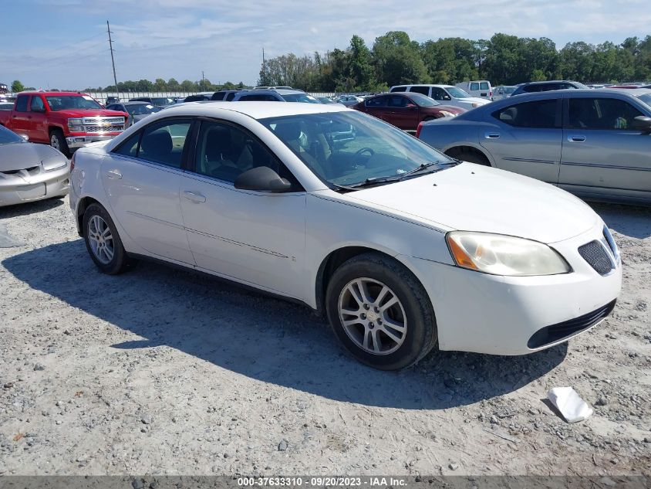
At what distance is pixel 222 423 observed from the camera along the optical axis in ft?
9.46

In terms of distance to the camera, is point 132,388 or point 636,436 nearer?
point 636,436

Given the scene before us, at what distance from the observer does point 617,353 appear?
11.4 feet

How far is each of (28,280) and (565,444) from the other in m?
4.84

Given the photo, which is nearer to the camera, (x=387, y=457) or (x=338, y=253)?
(x=387, y=457)

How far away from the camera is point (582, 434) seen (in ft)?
8.86

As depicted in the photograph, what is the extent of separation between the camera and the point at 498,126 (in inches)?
296

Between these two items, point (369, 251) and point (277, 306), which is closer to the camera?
point (369, 251)

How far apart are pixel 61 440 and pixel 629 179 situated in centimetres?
658

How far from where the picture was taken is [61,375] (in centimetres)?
343

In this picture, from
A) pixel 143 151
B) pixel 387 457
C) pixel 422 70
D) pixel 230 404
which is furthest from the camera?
pixel 422 70

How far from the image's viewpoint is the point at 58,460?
2.65 metres

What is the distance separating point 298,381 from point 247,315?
1083mm

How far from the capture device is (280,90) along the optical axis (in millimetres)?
19798

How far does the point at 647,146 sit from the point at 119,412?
6399 millimetres

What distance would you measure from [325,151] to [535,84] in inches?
804

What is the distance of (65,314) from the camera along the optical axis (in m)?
4.34

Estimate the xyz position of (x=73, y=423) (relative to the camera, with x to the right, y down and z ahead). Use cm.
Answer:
(-139, 99, 293)

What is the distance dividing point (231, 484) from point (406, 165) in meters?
2.53

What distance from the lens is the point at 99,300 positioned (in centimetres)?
458

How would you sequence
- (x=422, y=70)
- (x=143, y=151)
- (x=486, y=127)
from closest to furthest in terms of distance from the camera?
(x=143, y=151) → (x=486, y=127) → (x=422, y=70)

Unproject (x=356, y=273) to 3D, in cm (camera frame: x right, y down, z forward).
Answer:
(19, 17, 322)

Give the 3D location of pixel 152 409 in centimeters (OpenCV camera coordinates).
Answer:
(-99, 94, 302)
